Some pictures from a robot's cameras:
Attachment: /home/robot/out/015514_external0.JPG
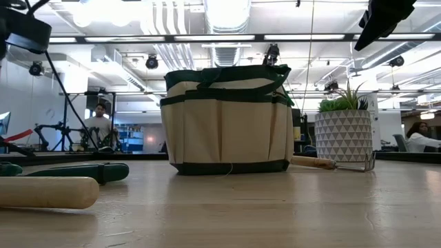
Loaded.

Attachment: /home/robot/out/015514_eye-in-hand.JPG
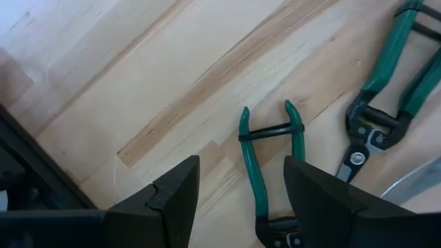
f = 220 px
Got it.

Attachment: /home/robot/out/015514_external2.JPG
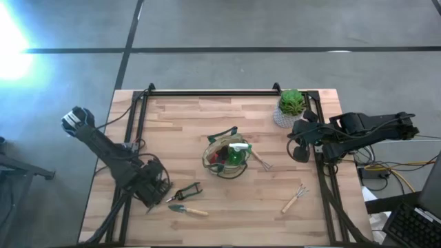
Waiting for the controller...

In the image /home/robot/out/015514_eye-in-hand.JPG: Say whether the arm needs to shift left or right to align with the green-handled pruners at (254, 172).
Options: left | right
right
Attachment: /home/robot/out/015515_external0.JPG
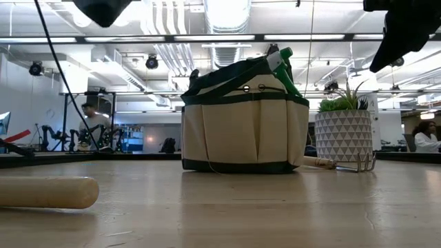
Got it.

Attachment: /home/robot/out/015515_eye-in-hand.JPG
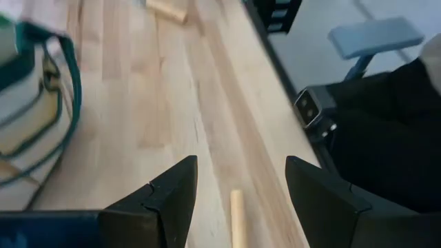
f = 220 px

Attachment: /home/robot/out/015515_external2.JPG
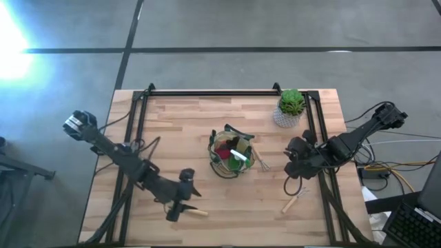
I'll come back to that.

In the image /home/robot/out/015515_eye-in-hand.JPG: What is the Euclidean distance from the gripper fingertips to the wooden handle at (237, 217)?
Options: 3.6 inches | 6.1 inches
6.1 inches
